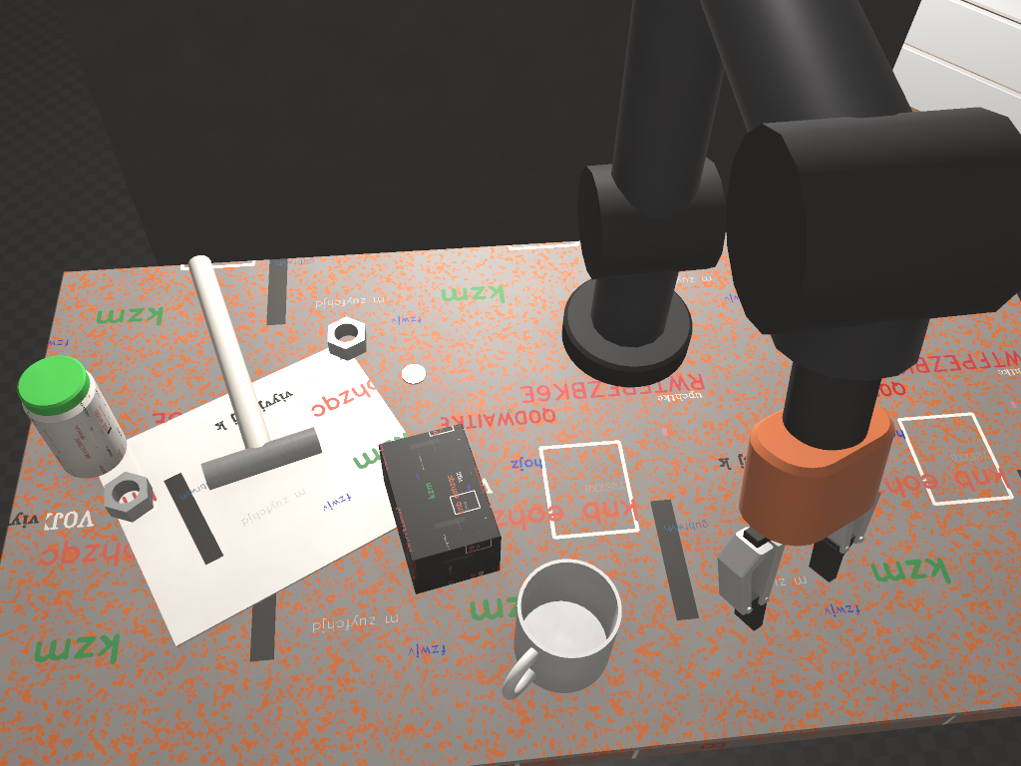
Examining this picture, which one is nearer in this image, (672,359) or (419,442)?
(419,442)

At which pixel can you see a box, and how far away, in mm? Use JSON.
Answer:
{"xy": [440, 508], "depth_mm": 832}

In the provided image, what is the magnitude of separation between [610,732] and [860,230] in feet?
1.691

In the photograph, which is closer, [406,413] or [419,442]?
[419,442]

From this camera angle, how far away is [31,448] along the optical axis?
93.7 centimetres

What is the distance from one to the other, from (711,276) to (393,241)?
0.607 m

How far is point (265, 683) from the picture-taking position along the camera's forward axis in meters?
0.808

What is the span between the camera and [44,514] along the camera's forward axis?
896 mm

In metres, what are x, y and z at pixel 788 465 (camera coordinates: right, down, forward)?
(0.157, 0.046, 0.538)

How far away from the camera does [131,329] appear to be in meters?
1.028

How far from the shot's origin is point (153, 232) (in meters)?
1.454

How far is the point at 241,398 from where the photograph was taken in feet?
3.104

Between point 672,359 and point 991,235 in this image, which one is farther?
point 672,359

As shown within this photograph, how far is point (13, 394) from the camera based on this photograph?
67.99 inches

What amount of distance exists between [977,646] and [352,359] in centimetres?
65.7

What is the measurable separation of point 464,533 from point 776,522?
1.073 ft

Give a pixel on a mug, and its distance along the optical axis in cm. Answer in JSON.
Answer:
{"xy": [564, 624], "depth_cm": 84.3}

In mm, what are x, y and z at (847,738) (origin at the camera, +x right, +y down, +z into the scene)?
(497, 525, 1410)

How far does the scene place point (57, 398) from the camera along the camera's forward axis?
824 mm
